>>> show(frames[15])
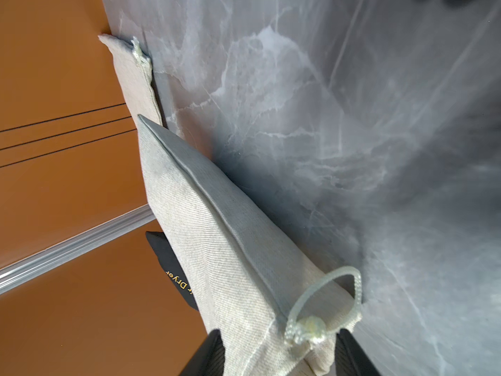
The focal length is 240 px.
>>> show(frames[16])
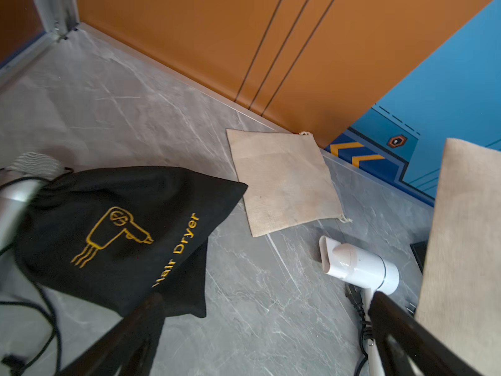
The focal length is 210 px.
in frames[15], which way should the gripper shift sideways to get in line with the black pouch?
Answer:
Left.
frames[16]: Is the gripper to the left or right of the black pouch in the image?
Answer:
Right.
